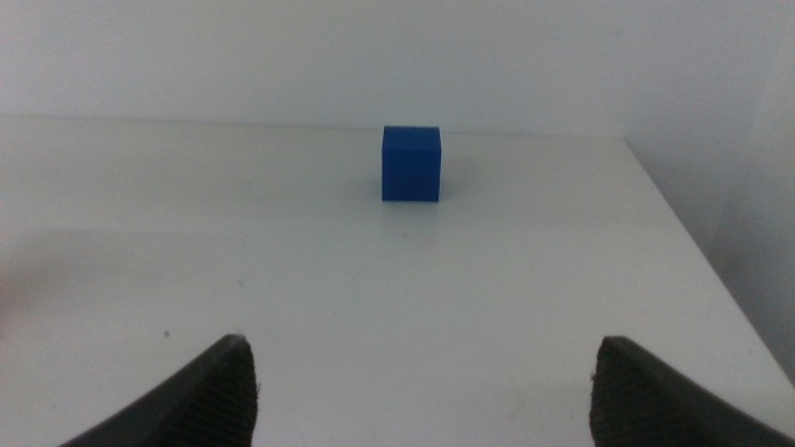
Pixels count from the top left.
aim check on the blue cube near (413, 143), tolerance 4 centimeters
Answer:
yes
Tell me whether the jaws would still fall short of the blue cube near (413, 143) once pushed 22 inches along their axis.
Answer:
no
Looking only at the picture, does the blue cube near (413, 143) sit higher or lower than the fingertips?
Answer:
higher
